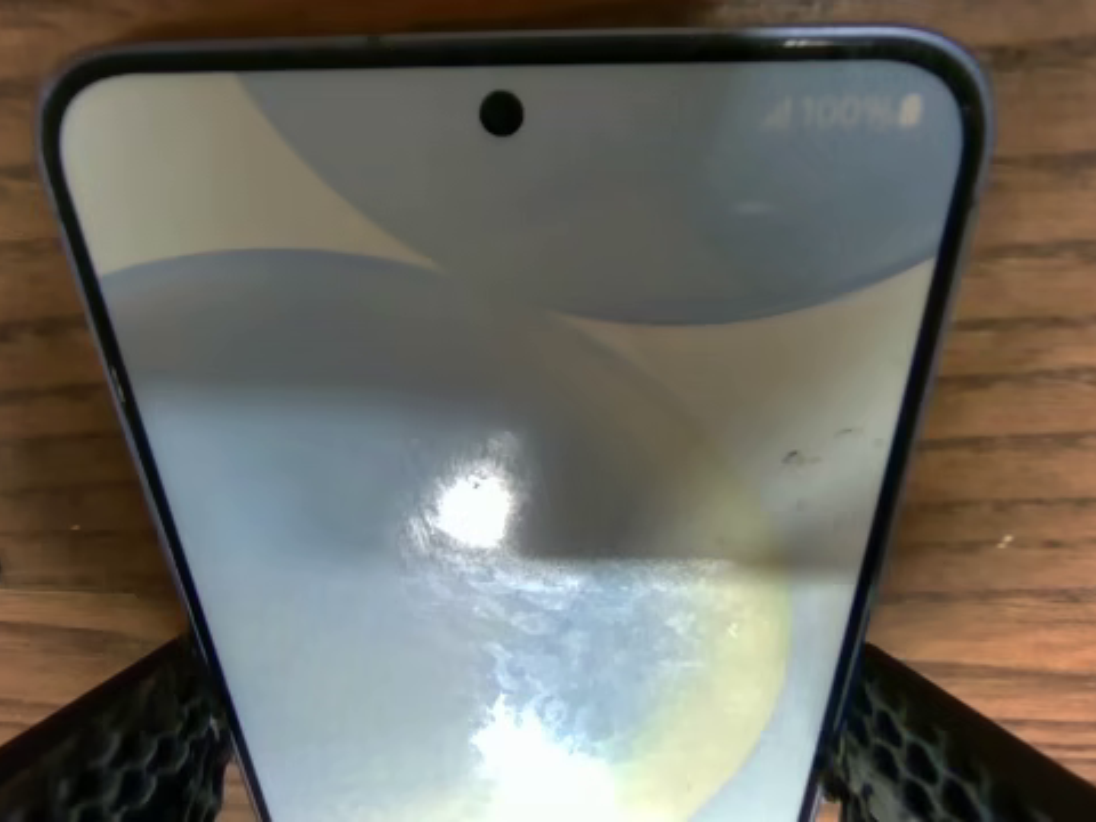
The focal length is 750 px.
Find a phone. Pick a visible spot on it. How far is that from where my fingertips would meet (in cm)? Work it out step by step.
Where the fingertips would meet: at (535, 675), depth ≈ 9.5 cm
Phone: at (519, 277), depth ≈ 6.4 cm
Forward = object depth - fingertip depth = 6.4 - 9.5 = -3.1 cm
Right of the fingertips ≈ -0.1 cm
Down from the fingertips ≈ -4.5 cm
Total distance = √(forward² + right² + down²) = √((-3.1)² + (-0.1)² + (-4.5)²) = 5.5 cm
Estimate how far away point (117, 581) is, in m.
0.090
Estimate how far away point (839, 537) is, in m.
0.076
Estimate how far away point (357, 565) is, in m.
0.078
